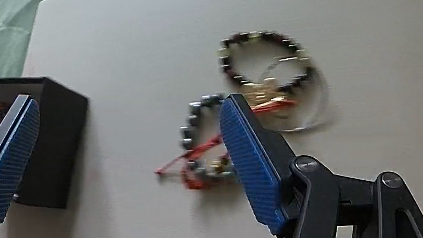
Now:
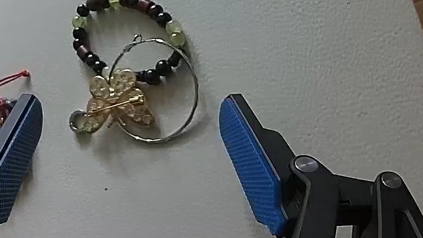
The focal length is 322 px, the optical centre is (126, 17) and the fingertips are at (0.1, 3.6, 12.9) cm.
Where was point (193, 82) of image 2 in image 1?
[318, 91]
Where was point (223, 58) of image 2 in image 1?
[333, 81]
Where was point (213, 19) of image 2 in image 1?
[328, 48]
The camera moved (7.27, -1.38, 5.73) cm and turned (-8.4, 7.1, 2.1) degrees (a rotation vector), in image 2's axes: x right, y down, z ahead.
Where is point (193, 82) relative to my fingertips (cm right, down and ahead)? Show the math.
Match in image 1: (318, 91)
Lens distortion: too large to triangulate
Estimated depth ≈ 14.4 cm
Right of the camera = (x − centre x) × depth / focal length = (193 − 126) × 14.4 / 322 = 3.0 cm
Down from the camera = (y − centre y) × depth / focal length = (82 − 17) × 14.4 / 322 = 2.9 cm
From the fingertips = (right, down, depth) − fingertips = (3.0, 2.9, 14.4) − (0.1, 3.6, 12.9) = (2.9, -0.7, 1.5) cm
Would the fingertips close on that exact spot? no
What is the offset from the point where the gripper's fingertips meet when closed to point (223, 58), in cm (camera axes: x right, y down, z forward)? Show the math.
Match in image 1: (333, 81)
Lens distortion: too large to triangulate
Estimated depth ≈ 13.9 cm
Right of the camera ≈ 4.4 cm
Down from the camera ≈ 1.8 cm
From the fingertips = (right, down, depth) − fingertips = (4.4, 1.8, 13.9) − (0.1, 3.6, 12.9) = (4.3, -1.8, 1.0) cm
Would the fingertips close on that exact spot? maybe
